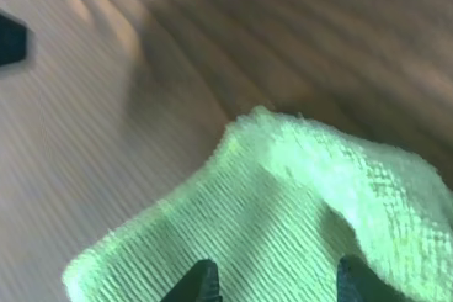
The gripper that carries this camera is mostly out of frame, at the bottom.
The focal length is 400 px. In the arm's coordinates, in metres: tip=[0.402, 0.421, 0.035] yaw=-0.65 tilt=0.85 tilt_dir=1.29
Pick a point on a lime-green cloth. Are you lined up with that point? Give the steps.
Lime-green cloth: at (303, 195)
Going straight down, the gripper lands at: (312, 289)
Gap right in the image ≈ -0.002 m
Gap up in the image ≈ 0.030 m
Image right, in the arm's axes = (cos(yaw), sin(yaw)) = (cos(-0.65), sin(-0.65)) = (0.796, -0.605)
Image up, in the arm's axes = (-sin(yaw), cos(yaw)) = (0.605, 0.796)
Move = gap right × image right + gap up × image up = -0.002 × (0.796, -0.605) + 0.030 × (0.605, 0.796) = (0.017, 0.025) m
Goal = tip + move = (0.402, 0.421) + (0.017, 0.025) = (0.419, 0.446) m
Length of the move = √(0.017² + 0.025²) = 0.030 m
Lined up (within 0.02 m)? 0.030 ≥ 0.02, so no
